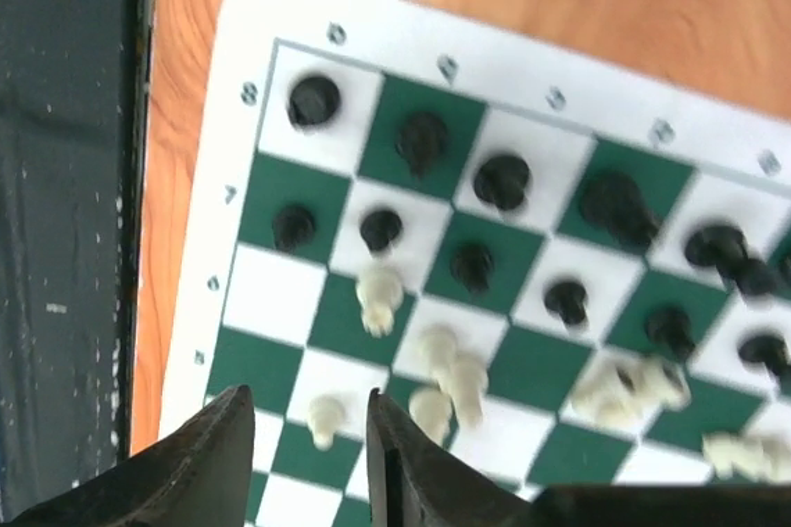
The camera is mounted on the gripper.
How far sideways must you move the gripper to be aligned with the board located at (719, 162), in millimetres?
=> 135 right
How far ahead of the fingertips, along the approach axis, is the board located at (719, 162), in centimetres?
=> 8.8
